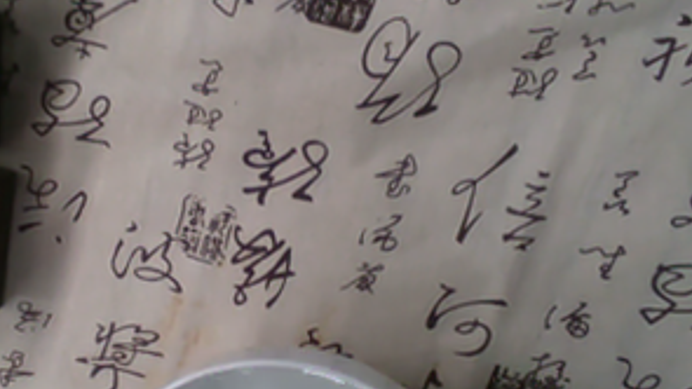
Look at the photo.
> How far is the surface at (306,296) from me, looking through this camera?
52.5 cm
> Work out how far the surface at (665,364) is from the camera's viewpoint.
50.8 cm
> Q: distance between the surface at (219,24) and the surface at (275,301)?
13.9 cm
> Camera-to-surface at (219,24) range?
50.7 cm
> How far is the surface at (618,94) from me, looking through this camera?
49.2 cm
> Estimate depth: the surface at (275,301).
52.8 cm
> Is distance camera to the surface at (425,244) smaller than 20 cm? Write 1 for yes and 0 for no.
0
> Estimate depth: the surface at (660,315).
50.5 cm
